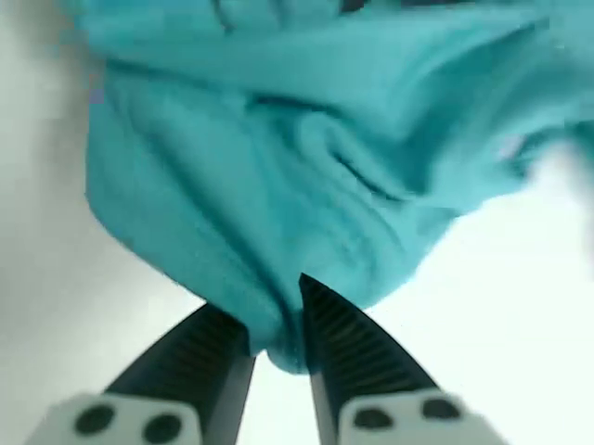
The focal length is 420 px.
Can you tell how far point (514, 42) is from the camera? 6.6 in
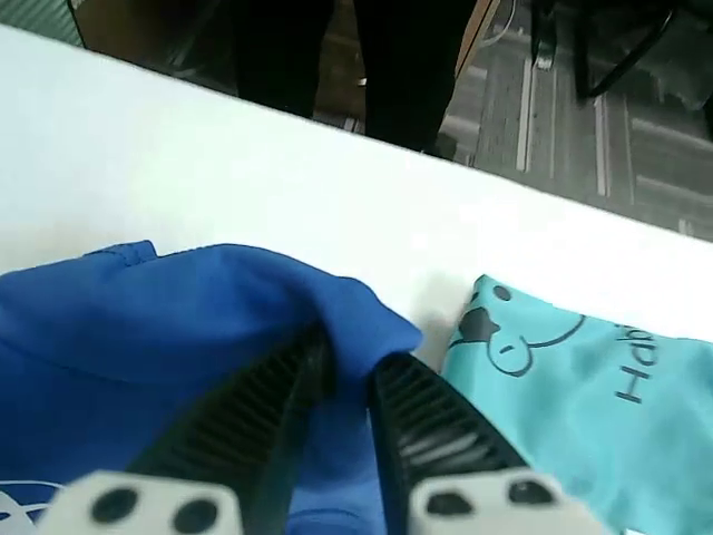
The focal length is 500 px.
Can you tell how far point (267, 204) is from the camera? 12.8 in
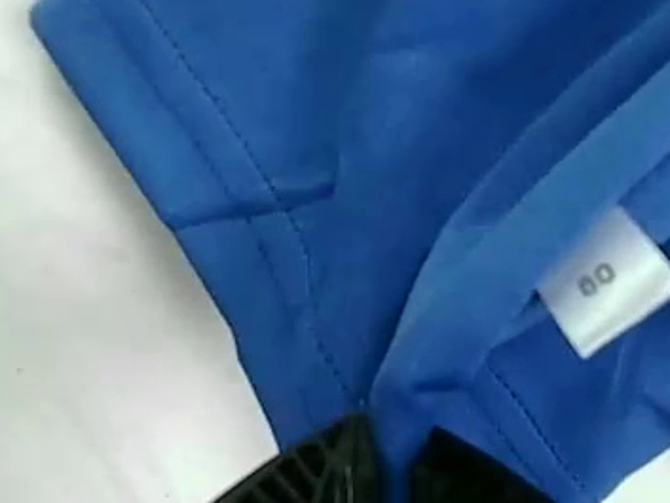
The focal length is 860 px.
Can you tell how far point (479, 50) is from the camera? 6.5 in
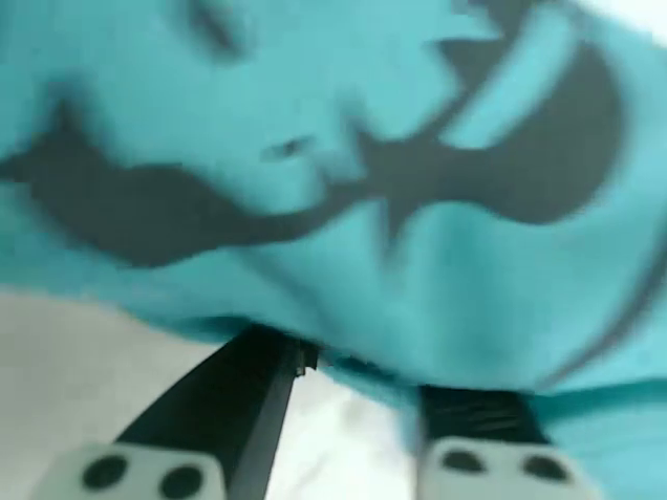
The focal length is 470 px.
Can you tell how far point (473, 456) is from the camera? 3.0 in
